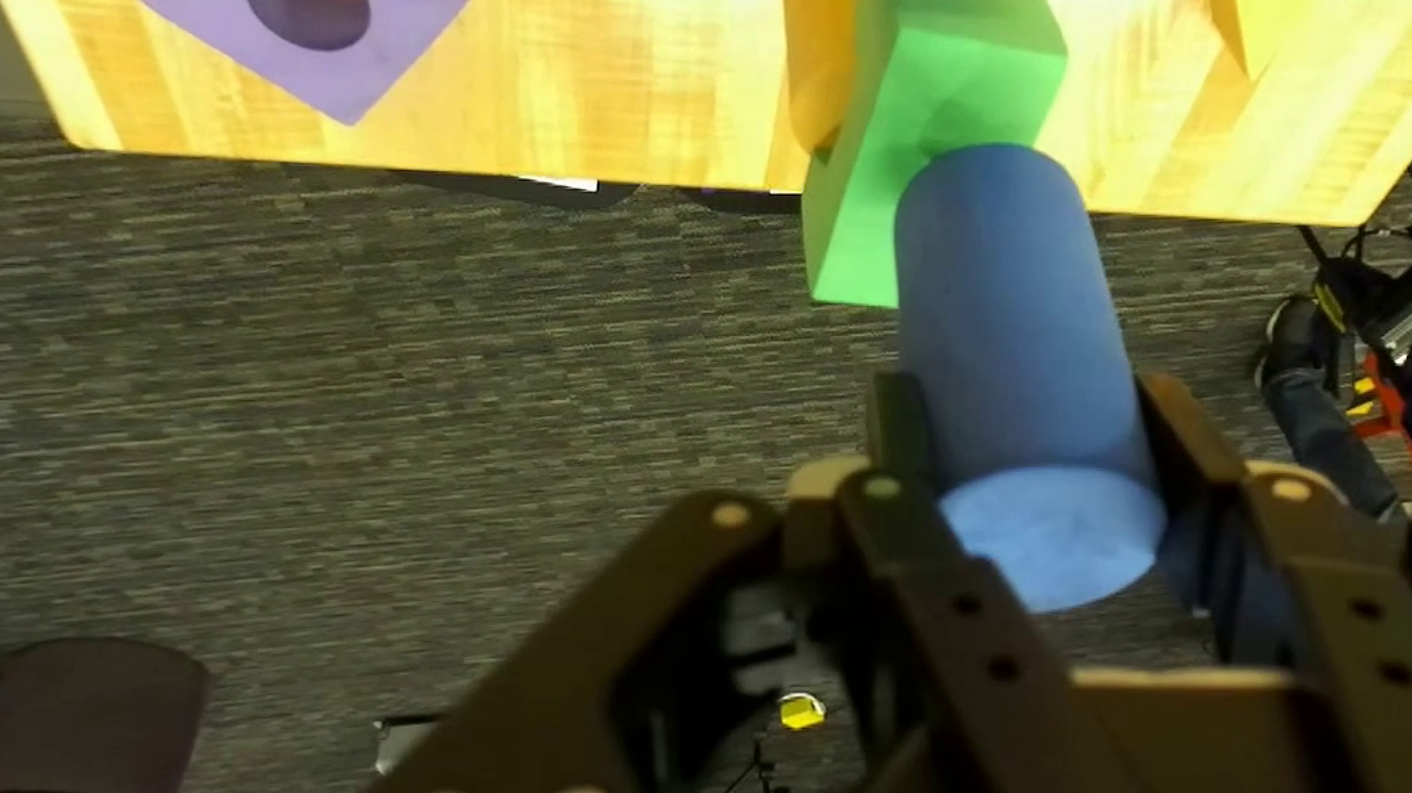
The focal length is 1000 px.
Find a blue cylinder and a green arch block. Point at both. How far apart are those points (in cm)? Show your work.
Blue cylinder: pixel (1011, 336), depth ≈ 15.7 cm
Green arch block: pixel (962, 51), depth ≈ 19.2 cm
Offset across the image ≈ 5.5 cm
Depth offset = 19.2 - 15.7 = 3.5 cm
Total distance = sqrt(offset across the image^2 + depth offset^2) = sqrt(5.5^2 + 3.5^2) = 6.5 cm
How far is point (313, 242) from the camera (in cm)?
194.3
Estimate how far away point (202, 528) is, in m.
2.655
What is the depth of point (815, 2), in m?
0.250
